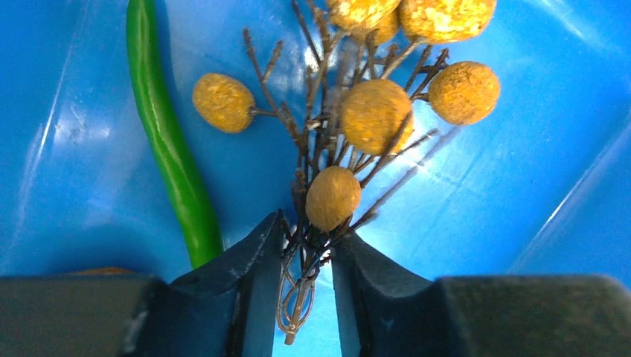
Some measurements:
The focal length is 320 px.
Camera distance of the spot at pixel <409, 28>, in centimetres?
10.9 cm

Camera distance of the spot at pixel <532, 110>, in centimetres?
15.3 cm

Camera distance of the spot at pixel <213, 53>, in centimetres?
12.1 cm

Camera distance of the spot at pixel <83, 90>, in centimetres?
11.7 cm

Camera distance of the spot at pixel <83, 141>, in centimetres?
12.3 cm

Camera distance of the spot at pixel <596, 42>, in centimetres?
14.6 cm

